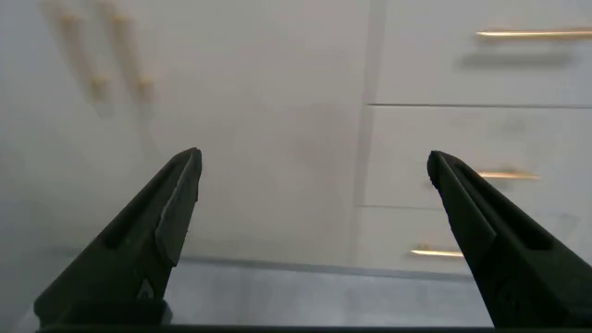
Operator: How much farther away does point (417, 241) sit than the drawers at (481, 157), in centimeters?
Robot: About 13.7 cm further away.
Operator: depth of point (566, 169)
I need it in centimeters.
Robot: 48.3 cm or so.
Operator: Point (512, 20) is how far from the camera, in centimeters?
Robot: About 35.9 cm from the camera.
